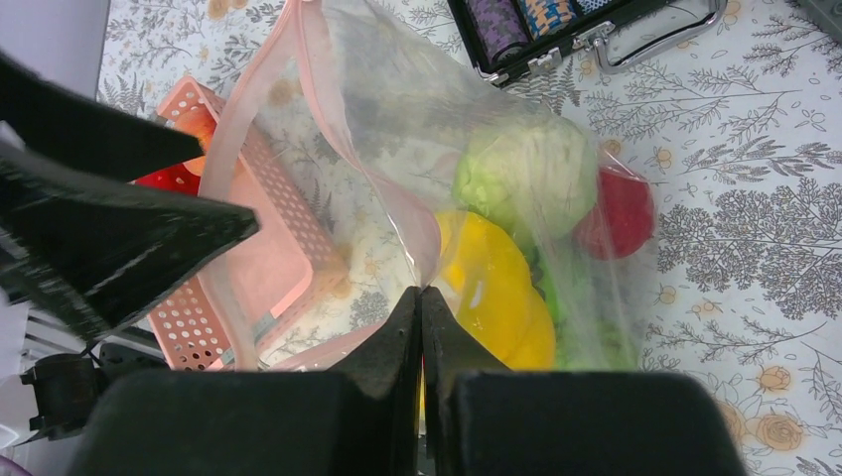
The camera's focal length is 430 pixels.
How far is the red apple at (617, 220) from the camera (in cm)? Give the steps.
Real span ≈ 7.2 cm
Opposite edges: (601, 259), (635, 180)
Apparent span = √((635 - 601)² + (259 - 180)²) = 86 px
Distance from the camera = focal length · real span / apparent span = 430 · 7.2 / 86 = 36.0 cm
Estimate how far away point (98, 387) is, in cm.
50.6
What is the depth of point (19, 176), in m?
0.14
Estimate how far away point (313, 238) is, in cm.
44.8
